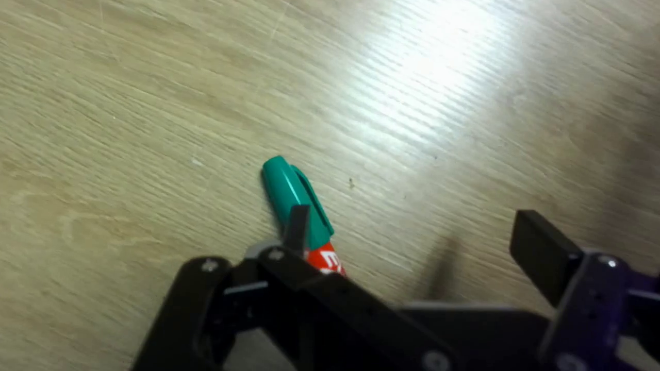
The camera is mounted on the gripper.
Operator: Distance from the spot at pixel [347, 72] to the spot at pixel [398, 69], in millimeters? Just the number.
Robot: 29
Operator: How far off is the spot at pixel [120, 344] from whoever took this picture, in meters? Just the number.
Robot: 0.204
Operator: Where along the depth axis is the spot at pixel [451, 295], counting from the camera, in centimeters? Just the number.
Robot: 21.0
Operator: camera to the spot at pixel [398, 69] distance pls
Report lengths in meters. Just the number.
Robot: 0.213
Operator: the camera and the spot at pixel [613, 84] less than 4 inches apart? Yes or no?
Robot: no
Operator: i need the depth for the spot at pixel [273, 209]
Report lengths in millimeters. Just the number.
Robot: 208
